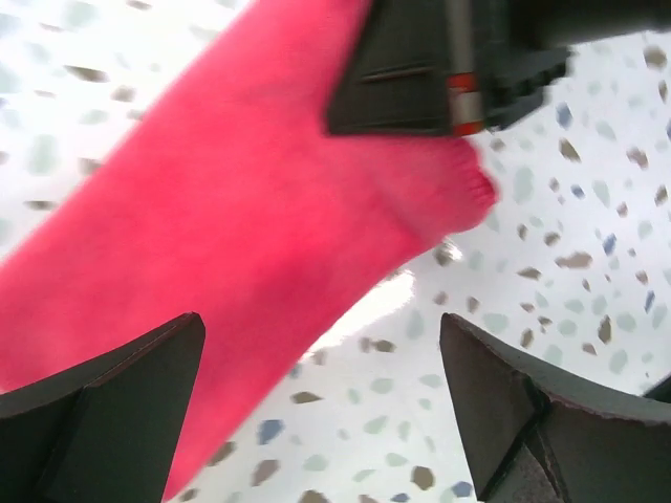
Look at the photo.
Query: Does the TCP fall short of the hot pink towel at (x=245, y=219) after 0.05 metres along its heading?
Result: yes
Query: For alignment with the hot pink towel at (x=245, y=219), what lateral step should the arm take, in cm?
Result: I'd say 4.7 centimetres left.
